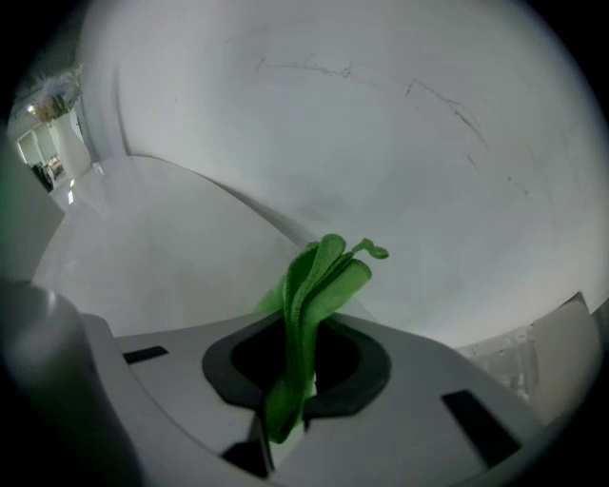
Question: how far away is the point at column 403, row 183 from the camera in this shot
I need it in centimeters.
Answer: Around 11.1 cm.

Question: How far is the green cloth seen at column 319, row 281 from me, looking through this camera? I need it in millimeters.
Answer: Its depth is about 96 mm.

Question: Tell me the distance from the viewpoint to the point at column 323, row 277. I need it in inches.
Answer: It's roughly 3.8 in from the lens.

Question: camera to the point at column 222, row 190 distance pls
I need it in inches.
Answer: It's 7.4 in away.

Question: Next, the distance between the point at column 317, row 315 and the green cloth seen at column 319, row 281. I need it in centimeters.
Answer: Somewhere around 2.3 cm.

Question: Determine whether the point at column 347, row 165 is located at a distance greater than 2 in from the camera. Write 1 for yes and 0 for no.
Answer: 1

